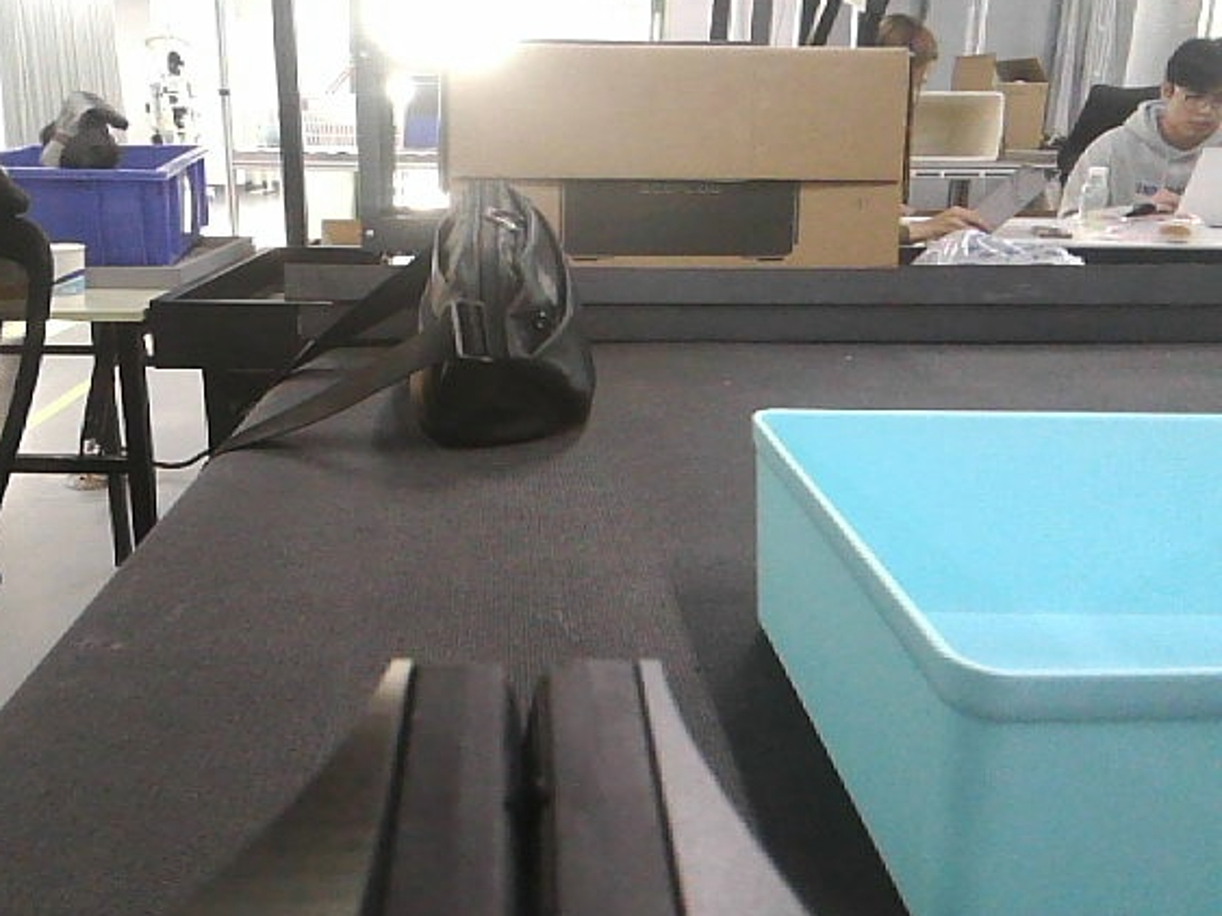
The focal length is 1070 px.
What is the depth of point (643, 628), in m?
0.52
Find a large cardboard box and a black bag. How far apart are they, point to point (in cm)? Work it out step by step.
Large cardboard box: at (723, 135), depth ~ 109.3 cm
Black bag: at (495, 359), depth ~ 80.1 cm
Difference in the image plane ~ 33.6 cm
Depth difference = 109.3 - 80.1 = 29.2 cm
Total distance = sqrt(difference in the image plane**2 + depth difference**2) = sqrt(33.6**2 + 29.2**2) = 44.5 cm
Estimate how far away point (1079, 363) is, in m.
0.98
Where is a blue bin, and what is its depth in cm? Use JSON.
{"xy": [993, 582], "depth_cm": 51.6}
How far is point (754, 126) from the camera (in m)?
1.09
